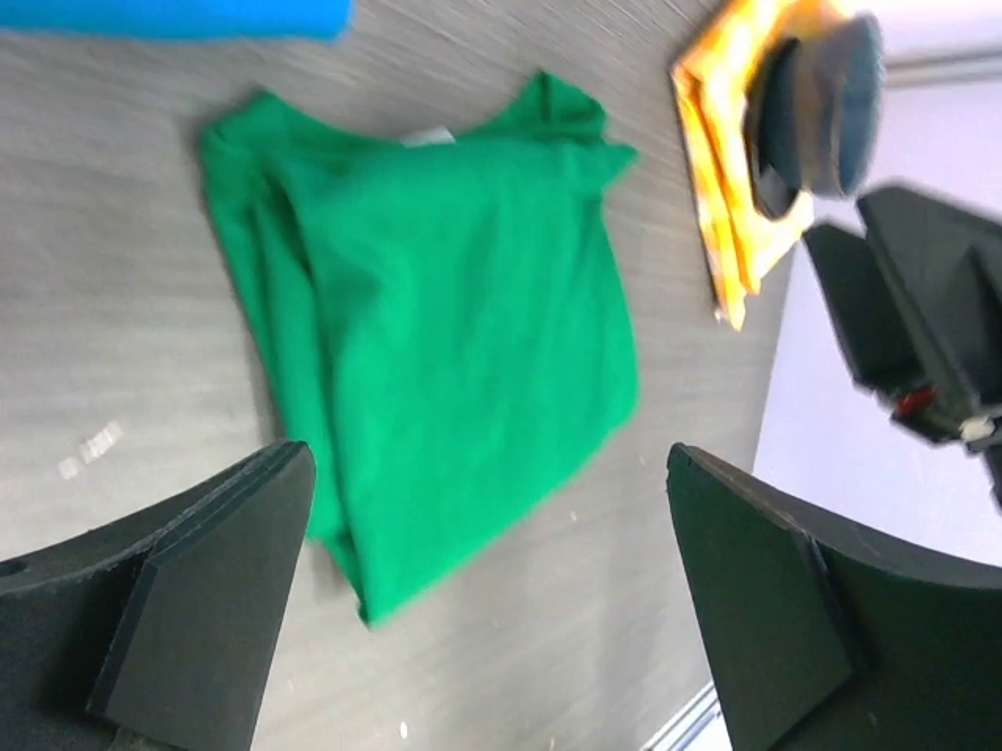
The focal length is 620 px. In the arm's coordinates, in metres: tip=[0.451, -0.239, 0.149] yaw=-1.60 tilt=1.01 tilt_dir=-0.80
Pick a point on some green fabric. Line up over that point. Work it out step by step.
Green fabric: pixel (429, 290)
Spot straight below the gripper: (237, 377)
Error right in the picture ≈ 0.071 m
Error up in the picture ≈ 0.030 m
Picture right, in the arm's axes = (cos(yaw), sin(yaw)) = (cos(-1.60), sin(-1.60)) = (-0.029, -1.000)
Picture up, in the arm's axes = (-sin(yaw), cos(yaw)) = (1.000, -0.029)
Move = error right × picture right + error up × picture up = 0.071 × (-0.029, -1.000) + 0.030 × (1.000, -0.029) = (0.028, -0.072) m
Goal = tip + move = (0.451, -0.239) + (0.028, -0.072) = (0.479, -0.311) m
Length of the move = √(0.028² + (-0.072)²) = 0.077 m
Already lined up (within 0.02 m)? 0.077 ≥ 0.02, so no
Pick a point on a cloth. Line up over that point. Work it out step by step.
Cloth: pixel (746, 243)
Spot straight below the gripper: (237, 377)
Error right in the picture ≈ 0.412 m
Error up in the picture ≈ 0.050 m
Picture right, in the arm's axes = (cos(yaw), sin(yaw)) = (cos(-1.60), sin(-1.60)) = (-0.029, -1.000)
Picture up, in the arm's axes = (-sin(yaw), cos(yaw)) = (1.000, -0.029)
Move = error right × picture right + error up × picture up = 0.412 × (-0.029, -1.000) + 0.050 × (1.000, -0.029) = (0.038, -0.413) m
Goal = tip + move = (0.451, -0.239) + (0.038, -0.413) = (0.489, -0.652) m
Length of the move = √(0.038² + (-0.413)²) = 0.415 m
Already lined up (within 0.02 m)? 0.415 ≥ 0.02, so no
